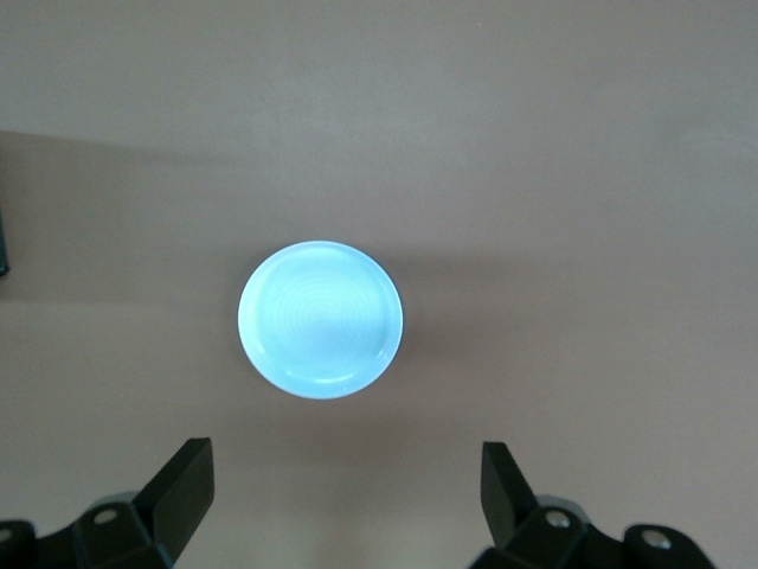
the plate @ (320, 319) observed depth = 53.6 cm
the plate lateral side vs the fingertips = left
